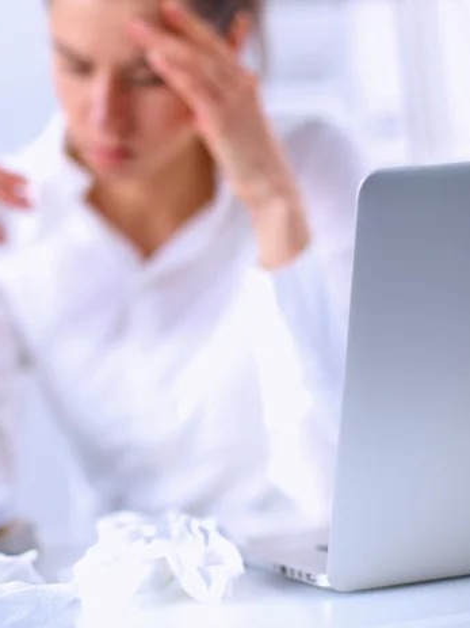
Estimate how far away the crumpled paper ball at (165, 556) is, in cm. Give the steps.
Edges: (72, 570), (243, 563)
Real size: about 10.3 cm
Apparent size = sqrt((243 - 72)^2 + (570 - 563)^2) = 171 px
Focal length: about 2240 px
Distance = focal length * real size / apparent size = 2240 * 10.3 / 171 = 134.9 cm
